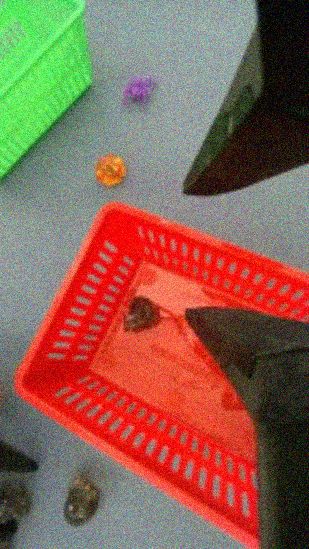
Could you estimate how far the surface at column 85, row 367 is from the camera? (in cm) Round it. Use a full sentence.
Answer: The surface at column 85, row 367 sits 19cm from the camera.
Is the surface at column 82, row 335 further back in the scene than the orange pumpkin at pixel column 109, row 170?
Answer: no
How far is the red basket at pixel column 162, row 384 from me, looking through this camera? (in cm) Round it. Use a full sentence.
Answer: The z-distance from the camera to the red basket at pixel column 162, row 384 is 18cm.
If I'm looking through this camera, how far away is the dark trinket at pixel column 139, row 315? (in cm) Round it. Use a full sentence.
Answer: Looking through the camera, the dark trinket at pixel column 139, row 315 is about 19cm away.
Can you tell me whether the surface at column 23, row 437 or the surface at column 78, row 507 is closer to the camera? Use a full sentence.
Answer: Checking the surface at column 23, row 437 against the surface at column 78, row 507, the one with less depth is the surface at column 78, row 507.
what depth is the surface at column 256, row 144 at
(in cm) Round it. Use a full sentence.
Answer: Seen from the camera, the surface at column 256, row 144 lies at a depth of 7cm.
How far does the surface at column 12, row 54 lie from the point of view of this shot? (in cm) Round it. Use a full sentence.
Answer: The camera sees the surface at column 12, row 54 at a depth of 27cm.
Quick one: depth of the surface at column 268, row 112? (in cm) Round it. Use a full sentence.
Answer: The surface at column 268, row 112 is at a depth of 6cm.
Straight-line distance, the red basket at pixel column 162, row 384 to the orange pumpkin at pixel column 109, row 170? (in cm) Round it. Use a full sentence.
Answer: Measured in 3D, the distance from the red basket at pixel column 162, row 384 to the orange pumpkin at pixel column 109, row 170 is 16cm.
